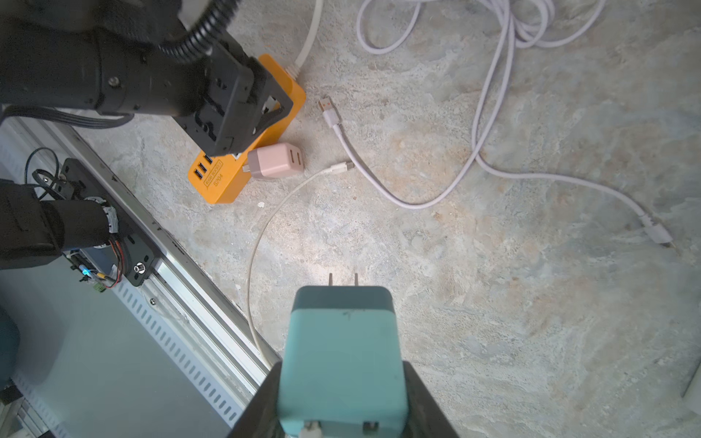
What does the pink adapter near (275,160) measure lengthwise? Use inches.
Roughly 2.4 in
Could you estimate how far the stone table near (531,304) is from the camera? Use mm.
Roughly 242 mm
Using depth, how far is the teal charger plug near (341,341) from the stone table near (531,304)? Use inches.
Roughly 9.9 in
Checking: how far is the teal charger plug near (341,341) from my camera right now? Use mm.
Roughly 81 mm
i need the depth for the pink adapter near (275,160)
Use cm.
Roughly 25.3 cm
